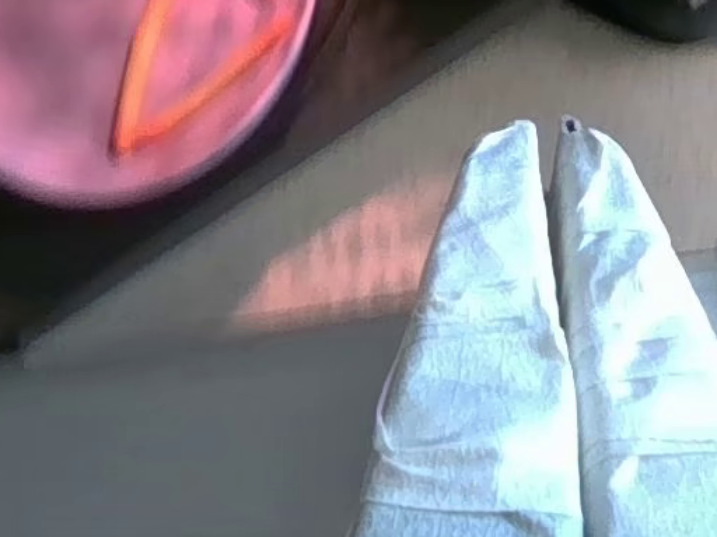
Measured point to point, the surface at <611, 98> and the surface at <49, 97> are 25 cm apart.
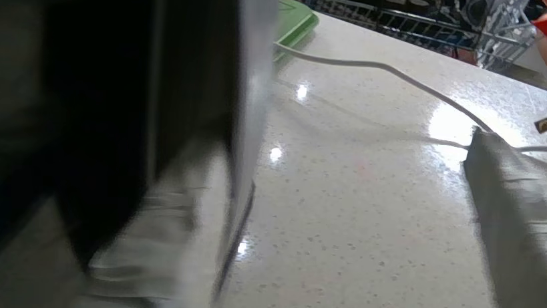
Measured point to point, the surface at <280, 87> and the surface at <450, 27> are 72 cm apart.
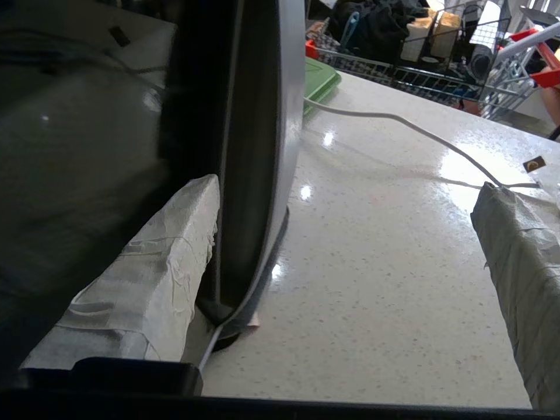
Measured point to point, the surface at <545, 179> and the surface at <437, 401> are 44 cm apart.
